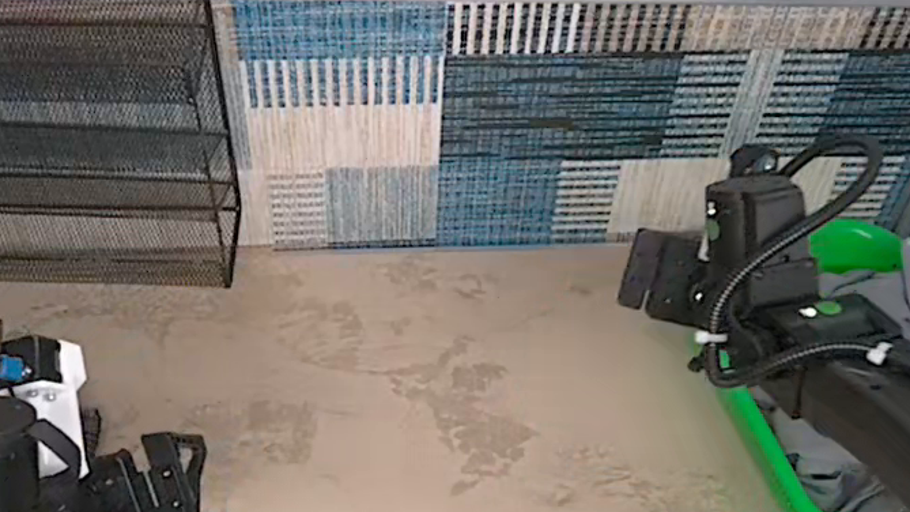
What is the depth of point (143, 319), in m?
1.179
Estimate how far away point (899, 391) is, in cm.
58.7
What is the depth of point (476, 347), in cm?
114.8
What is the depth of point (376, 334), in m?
1.163
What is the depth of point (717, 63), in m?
1.094
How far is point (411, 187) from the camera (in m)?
1.209
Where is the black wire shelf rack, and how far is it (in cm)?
(112, 160), 116.8 cm
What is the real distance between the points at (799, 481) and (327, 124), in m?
0.606
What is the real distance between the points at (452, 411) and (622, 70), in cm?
40.6
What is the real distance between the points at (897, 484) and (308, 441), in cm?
60.6
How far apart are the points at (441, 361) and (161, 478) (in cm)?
53.1
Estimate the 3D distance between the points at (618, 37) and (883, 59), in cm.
28.5
